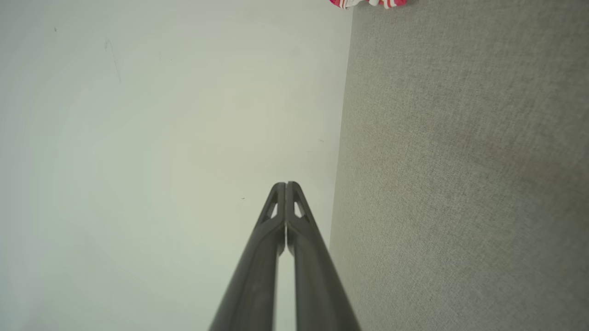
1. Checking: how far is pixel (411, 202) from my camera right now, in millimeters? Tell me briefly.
Along the camera's viewing axis, pixel (411, 202) is 203 mm out.
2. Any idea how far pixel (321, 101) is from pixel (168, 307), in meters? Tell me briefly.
distance from pixel (321, 101) to pixel (168, 307) is roughly 0.783 m
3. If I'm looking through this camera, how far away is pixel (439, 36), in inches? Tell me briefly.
Pixel (439, 36) has a depth from the camera of 6.4 in.
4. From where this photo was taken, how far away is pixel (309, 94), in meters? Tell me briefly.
Measured from the camera, pixel (309, 94) is 0.568 m away.
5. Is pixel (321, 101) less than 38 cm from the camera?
No.
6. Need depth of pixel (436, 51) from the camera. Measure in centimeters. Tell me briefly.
The depth of pixel (436, 51) is 16.7 cm.
